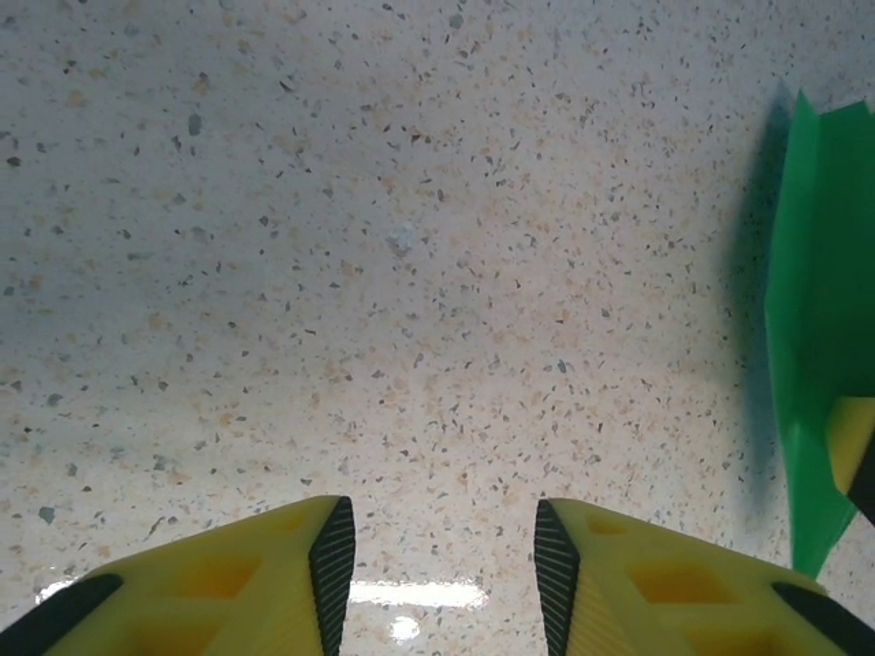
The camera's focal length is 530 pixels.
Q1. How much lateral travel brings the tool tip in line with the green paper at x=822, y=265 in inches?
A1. Right: 6.0 in

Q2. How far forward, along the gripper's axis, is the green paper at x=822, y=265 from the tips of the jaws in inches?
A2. Approximately 5.4 in

